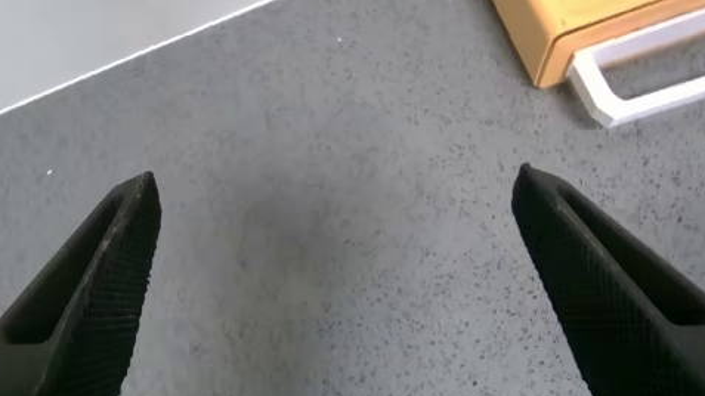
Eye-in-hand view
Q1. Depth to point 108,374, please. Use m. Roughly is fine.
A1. approximately 0.08 metres

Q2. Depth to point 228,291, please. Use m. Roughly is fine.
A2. approximately 0.42 metres

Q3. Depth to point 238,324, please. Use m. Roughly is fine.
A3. approximately 0.41 metres

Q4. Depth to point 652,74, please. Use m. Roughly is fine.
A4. approximately 0.42 metres

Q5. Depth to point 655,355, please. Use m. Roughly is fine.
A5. approximately 0.08 metres

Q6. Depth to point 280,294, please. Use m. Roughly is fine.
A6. approximately 0.41 metres

